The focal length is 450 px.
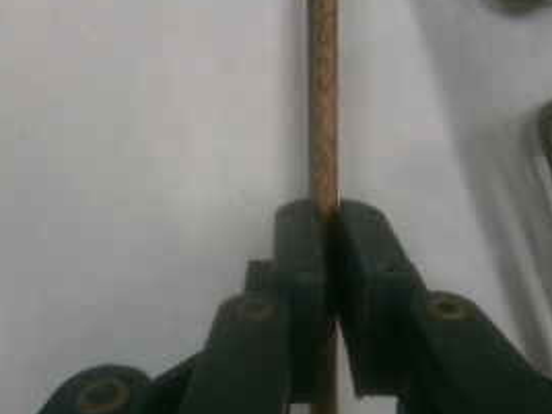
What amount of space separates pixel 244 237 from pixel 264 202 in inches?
0.43

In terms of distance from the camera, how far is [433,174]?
12.6 centimetres

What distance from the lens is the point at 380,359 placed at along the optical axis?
7.0 cm

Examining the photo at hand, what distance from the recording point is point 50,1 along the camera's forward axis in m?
0.121

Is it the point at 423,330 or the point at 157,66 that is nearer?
the point at 423,330

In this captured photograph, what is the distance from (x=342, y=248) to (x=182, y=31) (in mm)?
78

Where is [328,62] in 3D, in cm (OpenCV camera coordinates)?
(1.4, -3.8, 11.8)

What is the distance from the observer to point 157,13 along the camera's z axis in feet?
0.406

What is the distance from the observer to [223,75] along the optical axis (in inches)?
4.87

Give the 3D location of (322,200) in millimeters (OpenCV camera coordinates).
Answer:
(11, -1, 104)

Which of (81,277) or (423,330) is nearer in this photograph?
(423,330)

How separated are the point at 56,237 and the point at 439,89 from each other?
4.44 inches

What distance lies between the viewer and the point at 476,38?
0.132 meters

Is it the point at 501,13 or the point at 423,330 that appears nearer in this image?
the point at 423,330

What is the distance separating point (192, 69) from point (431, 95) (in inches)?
2.70

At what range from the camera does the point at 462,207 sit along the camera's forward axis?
126 millimetres

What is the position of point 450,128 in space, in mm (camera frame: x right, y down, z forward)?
(50, -23, 128)

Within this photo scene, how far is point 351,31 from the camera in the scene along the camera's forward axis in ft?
0.422

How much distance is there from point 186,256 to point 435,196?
71mm

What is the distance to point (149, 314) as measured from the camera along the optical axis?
11.5 centimetres

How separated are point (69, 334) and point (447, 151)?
0.113m
